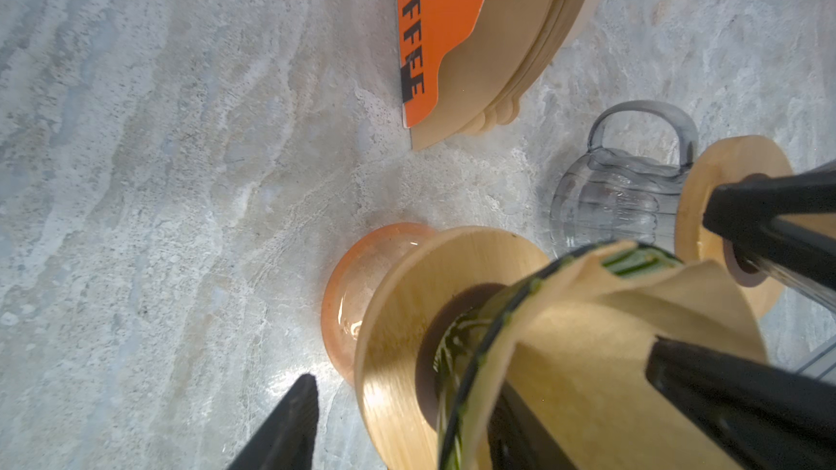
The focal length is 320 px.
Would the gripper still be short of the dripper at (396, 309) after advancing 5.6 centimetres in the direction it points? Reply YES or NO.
NO

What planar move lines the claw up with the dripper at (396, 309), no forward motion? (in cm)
left by 0.2 centimetres / up by 0.4 centimetres

